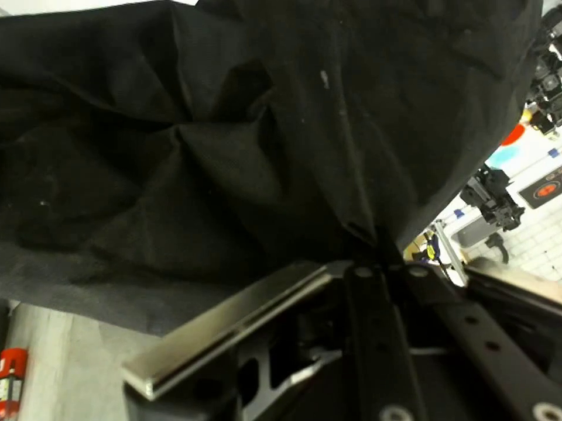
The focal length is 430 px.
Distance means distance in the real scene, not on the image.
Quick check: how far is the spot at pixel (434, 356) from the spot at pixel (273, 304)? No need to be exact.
About 4cm
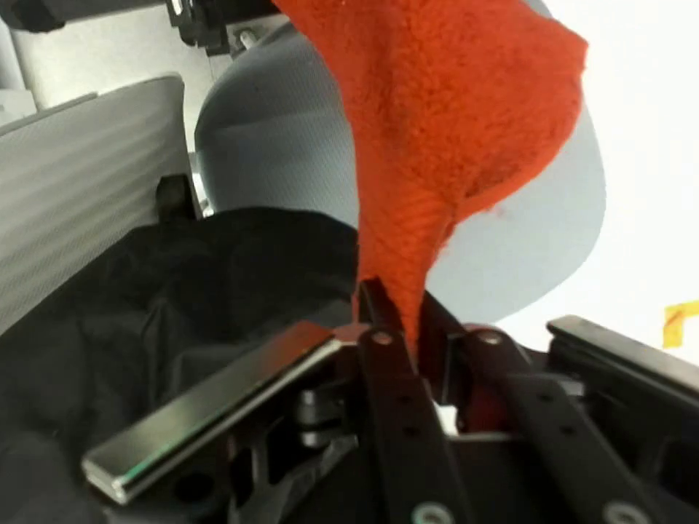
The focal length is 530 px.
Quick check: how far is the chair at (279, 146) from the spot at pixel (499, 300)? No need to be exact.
About 35cm
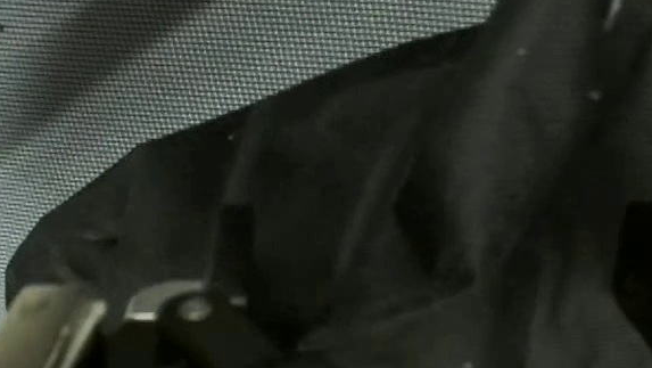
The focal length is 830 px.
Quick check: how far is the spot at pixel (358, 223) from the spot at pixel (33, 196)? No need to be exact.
About 23cm
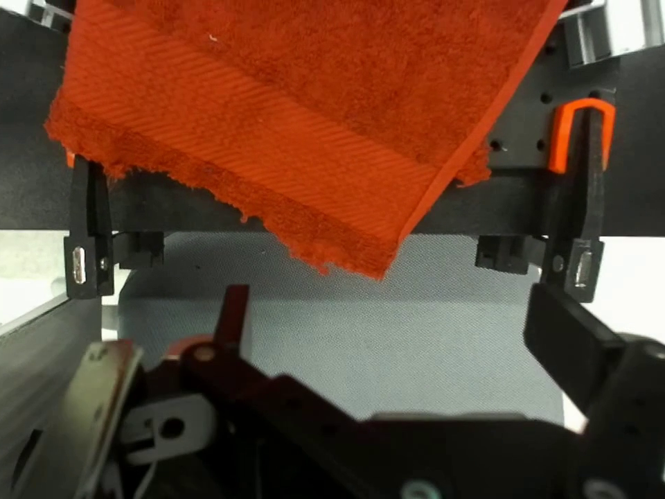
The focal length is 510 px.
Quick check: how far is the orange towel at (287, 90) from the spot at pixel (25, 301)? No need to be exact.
About 101cm
